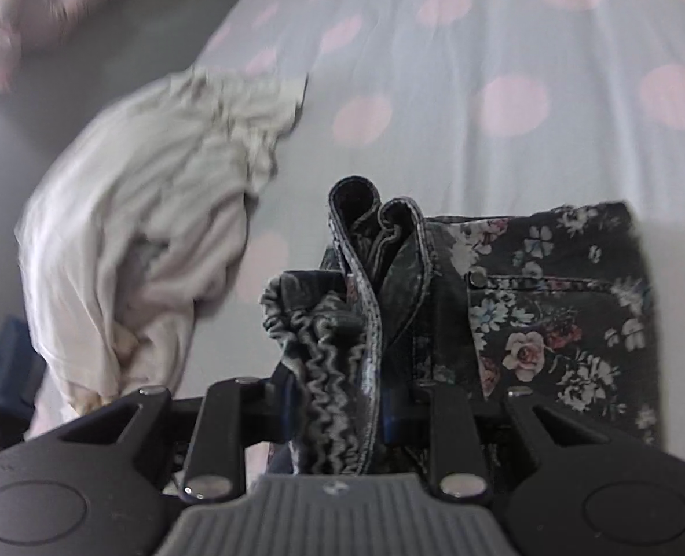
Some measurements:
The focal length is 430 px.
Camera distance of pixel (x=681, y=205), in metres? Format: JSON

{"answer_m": 0.22}

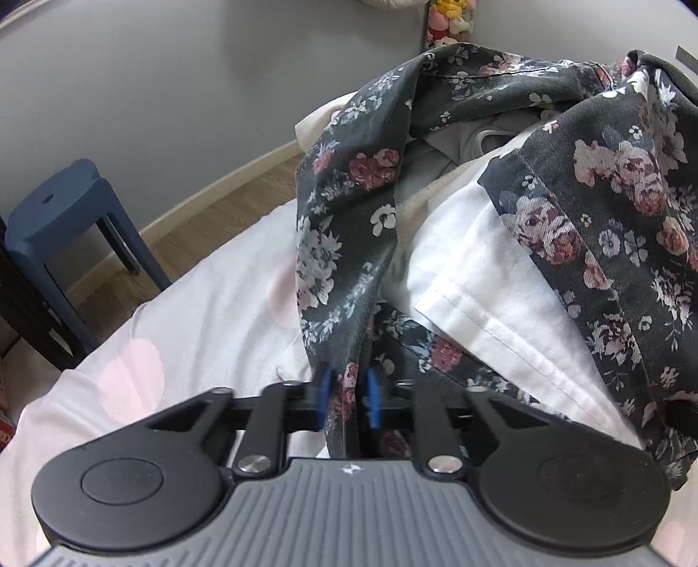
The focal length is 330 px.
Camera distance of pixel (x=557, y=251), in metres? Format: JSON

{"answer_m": 0.12}

